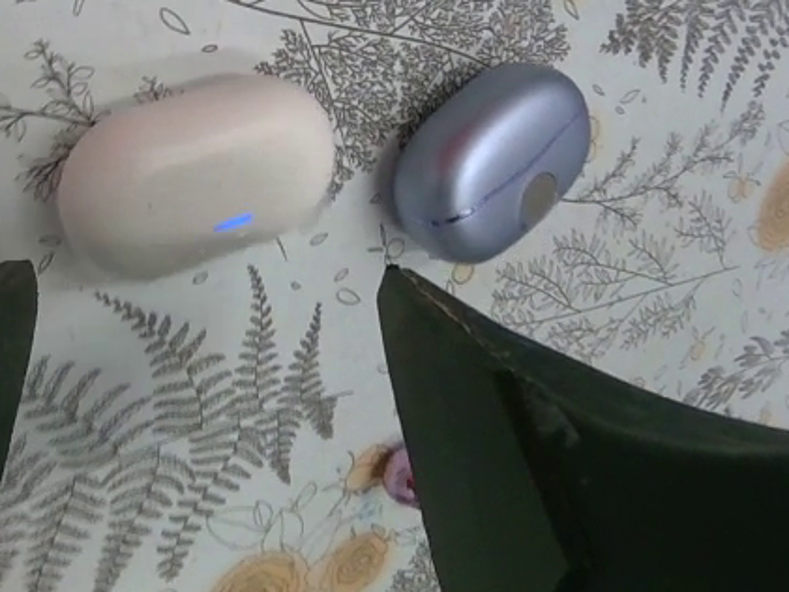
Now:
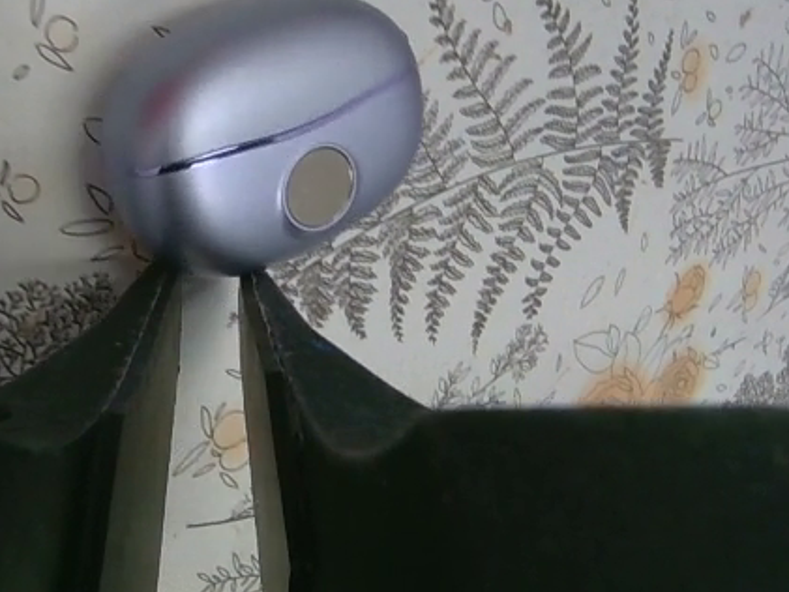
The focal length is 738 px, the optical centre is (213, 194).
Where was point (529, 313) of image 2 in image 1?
[755, 92]
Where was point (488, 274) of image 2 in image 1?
[736, 53]
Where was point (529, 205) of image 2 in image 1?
[767, 5]
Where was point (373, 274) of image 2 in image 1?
[676, 35]
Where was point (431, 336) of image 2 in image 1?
[699, 93]
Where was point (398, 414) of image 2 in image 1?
on the gripper
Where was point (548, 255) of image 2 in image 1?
[772, 48]
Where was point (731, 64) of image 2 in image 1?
out of view
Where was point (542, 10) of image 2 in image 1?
out of view
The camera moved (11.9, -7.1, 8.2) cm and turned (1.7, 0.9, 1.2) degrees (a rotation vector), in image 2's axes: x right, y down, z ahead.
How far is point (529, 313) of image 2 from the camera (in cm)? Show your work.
Same point in image 1: (755, 92)
Lens distortion: too large to triangulate
Depth by eye ≈ 21.4 cm
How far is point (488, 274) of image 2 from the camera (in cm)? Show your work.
Same point in image 1: (736, 53)
Lens distortion: too large to triangulate
Depth by eye ≈ 20.0 cm
